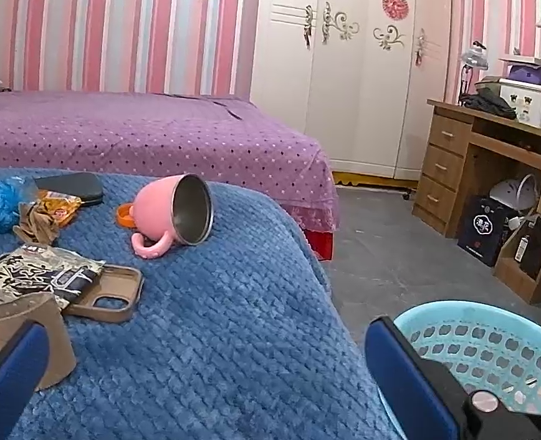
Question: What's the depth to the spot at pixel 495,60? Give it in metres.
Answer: About 2.055 metres.

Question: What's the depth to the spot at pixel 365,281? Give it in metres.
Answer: About 1.483 metres.

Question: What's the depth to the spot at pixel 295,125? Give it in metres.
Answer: About 2.568 metres.

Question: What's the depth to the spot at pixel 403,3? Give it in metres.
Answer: About 2.424 metres.

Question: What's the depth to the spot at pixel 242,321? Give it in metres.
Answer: About 0.304 metres.

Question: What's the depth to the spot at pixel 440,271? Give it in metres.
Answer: About 1.658 metres.

